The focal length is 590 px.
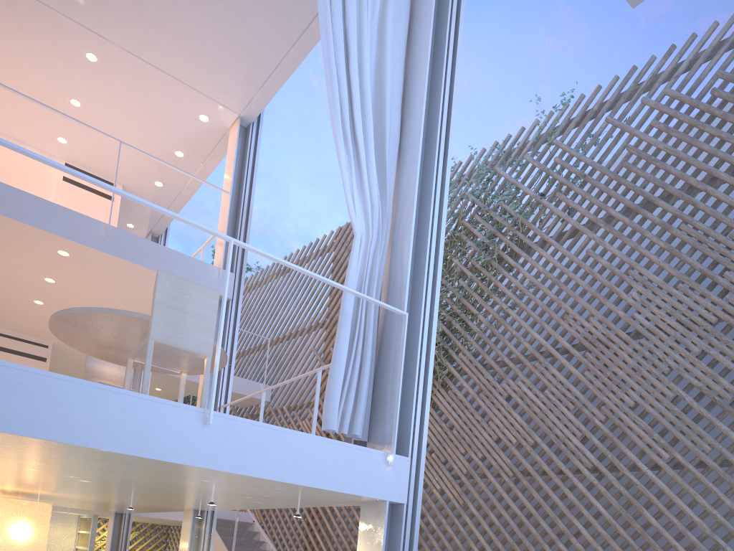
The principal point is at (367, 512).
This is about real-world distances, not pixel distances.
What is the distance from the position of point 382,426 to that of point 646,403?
1868 mm

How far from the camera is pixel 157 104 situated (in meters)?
3.70

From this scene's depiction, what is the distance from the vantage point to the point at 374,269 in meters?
2.15

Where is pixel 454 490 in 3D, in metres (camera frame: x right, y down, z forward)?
(0.61, -0.16, 4.12)

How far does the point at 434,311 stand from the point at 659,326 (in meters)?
1.73

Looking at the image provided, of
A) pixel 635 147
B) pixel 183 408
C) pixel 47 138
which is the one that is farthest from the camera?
pixel 47 138

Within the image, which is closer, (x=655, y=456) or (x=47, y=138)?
(x=655, y=456)

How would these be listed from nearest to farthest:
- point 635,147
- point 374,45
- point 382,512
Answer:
point 382,512, point 374,45, point 635,147

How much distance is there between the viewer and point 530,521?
17.1 ft

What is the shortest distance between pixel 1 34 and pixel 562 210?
3419 mm

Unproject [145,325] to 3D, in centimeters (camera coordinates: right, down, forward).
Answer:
(-73, -62, 194)

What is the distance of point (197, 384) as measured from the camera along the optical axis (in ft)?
18.6

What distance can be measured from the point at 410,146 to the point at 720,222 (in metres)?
1.96

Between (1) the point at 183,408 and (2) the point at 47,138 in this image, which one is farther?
(2) the point at 47,138

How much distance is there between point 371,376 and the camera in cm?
216

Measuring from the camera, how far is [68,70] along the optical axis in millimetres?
3495

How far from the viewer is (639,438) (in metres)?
3.23

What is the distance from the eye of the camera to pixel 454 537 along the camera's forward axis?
4066 millimetres

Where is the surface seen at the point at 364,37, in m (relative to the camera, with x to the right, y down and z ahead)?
(-0.01, -1.70, 2.11)

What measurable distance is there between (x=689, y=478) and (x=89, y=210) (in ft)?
15.8

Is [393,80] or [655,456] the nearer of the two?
[393,80]

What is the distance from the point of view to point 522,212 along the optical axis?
12.9 ft

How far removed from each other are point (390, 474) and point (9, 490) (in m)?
2.55
